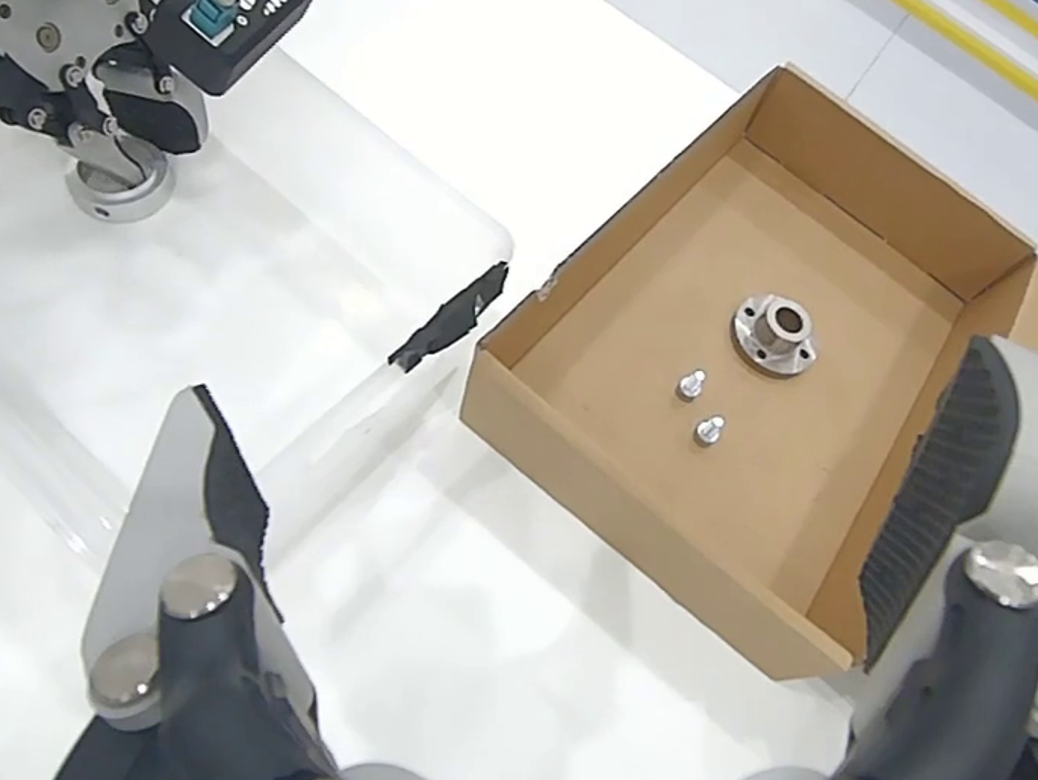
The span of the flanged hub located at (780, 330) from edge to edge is 5cm.
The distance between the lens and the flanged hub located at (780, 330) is 43cm.
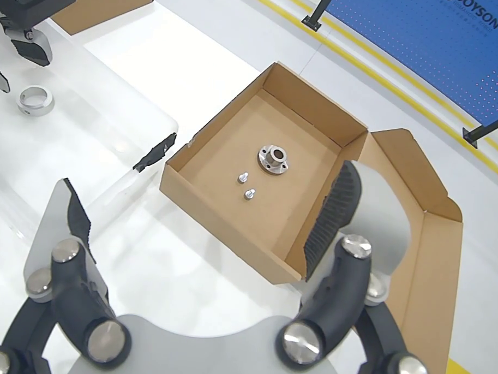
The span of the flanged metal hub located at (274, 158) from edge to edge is 5cm.
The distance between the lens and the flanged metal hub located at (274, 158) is 43cm.
